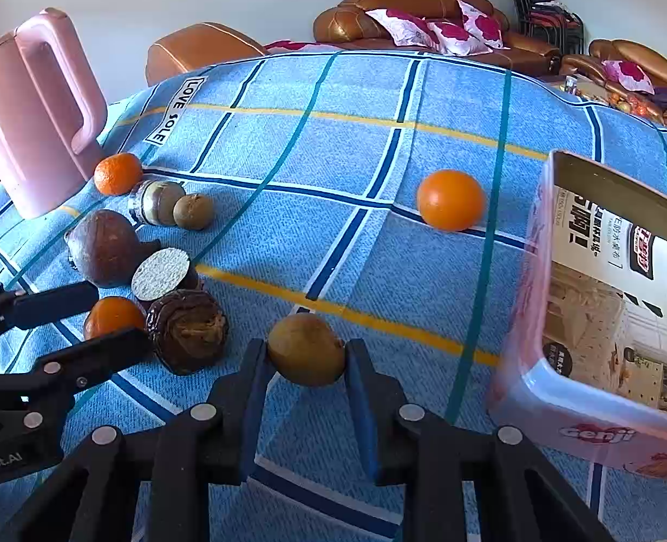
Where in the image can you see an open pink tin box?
[597,426]

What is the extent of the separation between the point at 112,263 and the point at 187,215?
0.059 m

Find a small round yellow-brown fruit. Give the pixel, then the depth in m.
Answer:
(306, 350), 0.109 m

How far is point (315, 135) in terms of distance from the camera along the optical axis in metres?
0.247

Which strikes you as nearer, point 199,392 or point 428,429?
point 428,429

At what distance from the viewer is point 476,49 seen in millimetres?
1816

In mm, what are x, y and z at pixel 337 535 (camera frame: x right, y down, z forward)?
(4, 91, 88)

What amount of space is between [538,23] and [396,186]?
3.801 m

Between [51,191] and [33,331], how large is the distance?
0.204 metres

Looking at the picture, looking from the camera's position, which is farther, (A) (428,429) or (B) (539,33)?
(B) (539,33)

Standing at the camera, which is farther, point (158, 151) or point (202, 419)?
point (158, 151)

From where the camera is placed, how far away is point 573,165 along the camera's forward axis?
0.158 meters

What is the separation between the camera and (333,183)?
219mm

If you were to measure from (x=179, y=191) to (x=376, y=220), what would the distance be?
0.134m

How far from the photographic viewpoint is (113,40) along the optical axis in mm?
1320

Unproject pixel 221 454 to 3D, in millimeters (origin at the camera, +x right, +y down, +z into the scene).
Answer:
(-24, 42, 64)

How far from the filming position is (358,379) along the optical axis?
0.316ft

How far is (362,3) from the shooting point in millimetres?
1806

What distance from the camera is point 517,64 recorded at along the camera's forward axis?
1883mm
